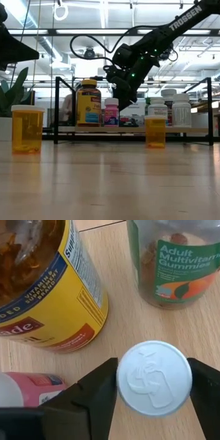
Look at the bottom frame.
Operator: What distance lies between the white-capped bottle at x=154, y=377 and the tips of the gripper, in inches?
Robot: 0.9
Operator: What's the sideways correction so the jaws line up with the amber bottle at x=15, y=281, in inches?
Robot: 2.0 to the left
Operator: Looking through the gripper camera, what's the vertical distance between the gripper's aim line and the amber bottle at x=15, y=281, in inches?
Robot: 1.9 up
